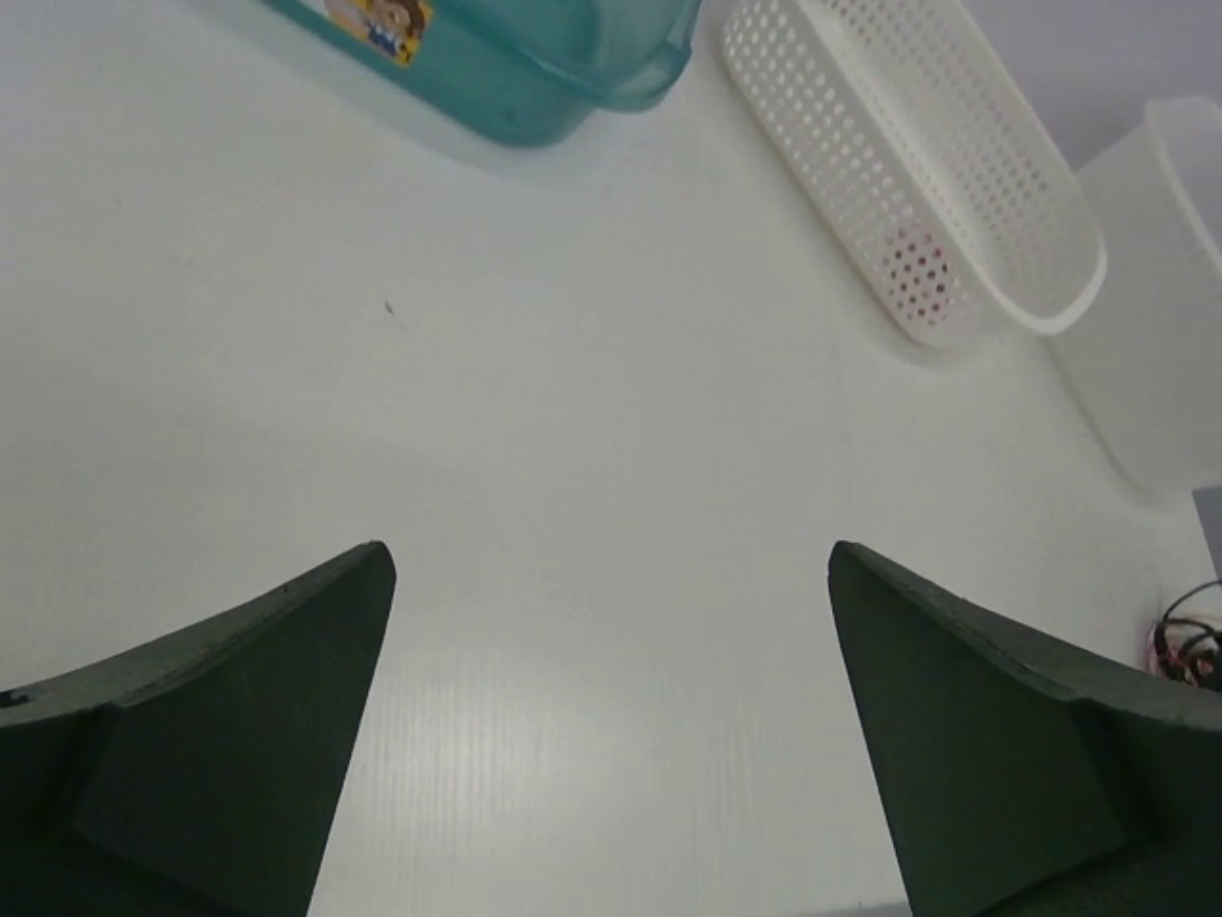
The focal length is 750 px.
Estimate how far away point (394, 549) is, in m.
0.319
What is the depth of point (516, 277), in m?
0.396
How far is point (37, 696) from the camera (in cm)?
7.7
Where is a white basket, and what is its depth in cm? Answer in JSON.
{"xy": [1138, 358], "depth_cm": 60.2}
